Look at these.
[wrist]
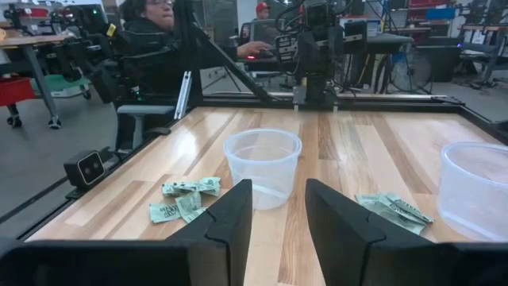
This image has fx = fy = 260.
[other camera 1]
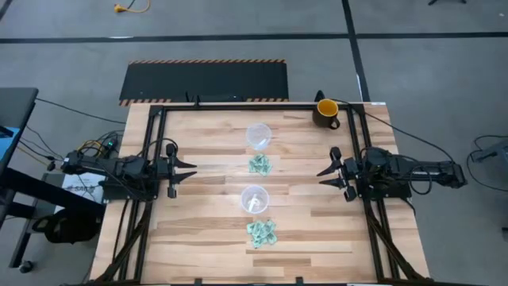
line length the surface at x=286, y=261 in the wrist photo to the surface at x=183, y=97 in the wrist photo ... 58.5 cm
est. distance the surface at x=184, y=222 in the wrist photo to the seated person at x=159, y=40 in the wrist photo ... 78.7 cm
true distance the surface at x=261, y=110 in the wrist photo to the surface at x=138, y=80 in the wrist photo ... 42.9 cm
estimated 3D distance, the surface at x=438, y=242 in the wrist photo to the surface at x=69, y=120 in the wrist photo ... 363.4 cm
